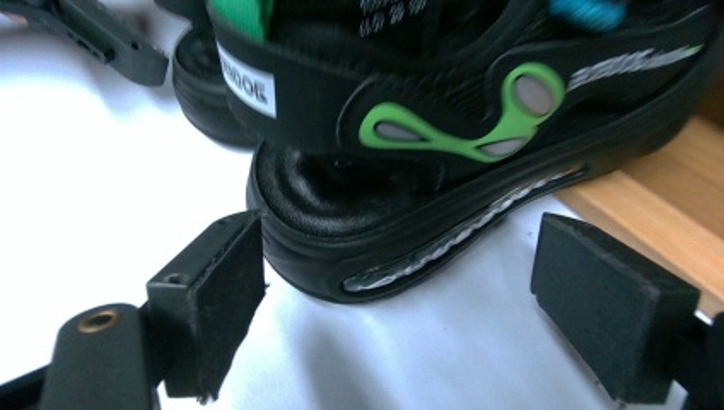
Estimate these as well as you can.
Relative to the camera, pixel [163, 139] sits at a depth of 17 cm.
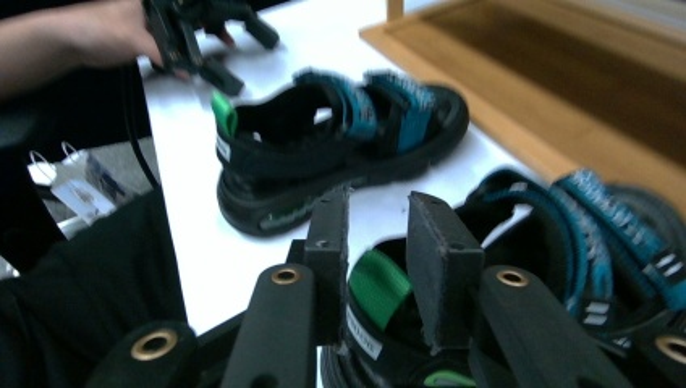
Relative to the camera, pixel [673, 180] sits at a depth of 22 cm.
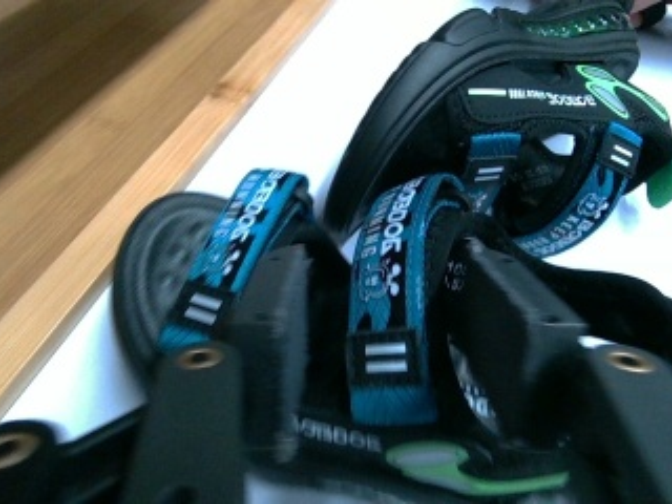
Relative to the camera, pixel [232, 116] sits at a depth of 24 cm.
